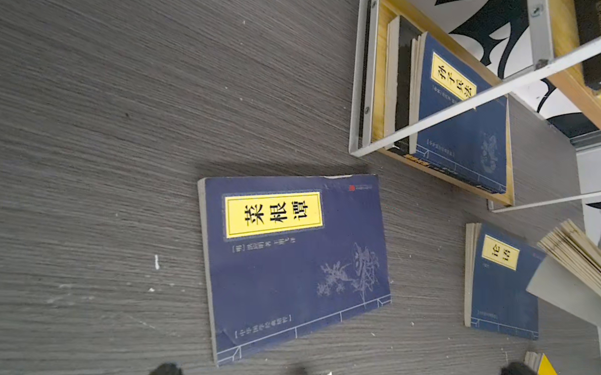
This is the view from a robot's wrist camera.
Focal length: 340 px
> How much further away from here is the surface at x=417, y=154 than the surface at x=584, y=295?
[A] 111 millimeters [B] 1112 millimeters [C] 516 millimeters [D] 240 millimeters
[A]
> How much further away from here is the surface at x=367, y=304 than the surface at x=54, y=44?
[A] 131 millimeters [B] 87 millimeters
[B]
> How much further away from here is the surface at x=406, y=326 than the surface at x=10, y=53?
[A] 132 millimeters [B] 283 millimeters
[A]
